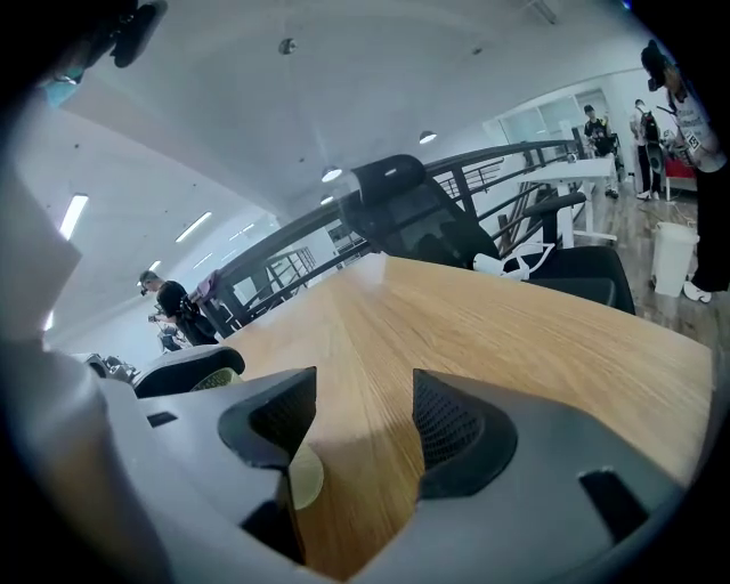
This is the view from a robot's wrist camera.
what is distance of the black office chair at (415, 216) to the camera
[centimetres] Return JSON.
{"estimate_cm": 66.3}
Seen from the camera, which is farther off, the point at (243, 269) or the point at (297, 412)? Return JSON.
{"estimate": "point at (243, 269)"}
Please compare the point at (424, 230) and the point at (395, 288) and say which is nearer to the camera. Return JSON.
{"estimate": "point at (395, 288)"}
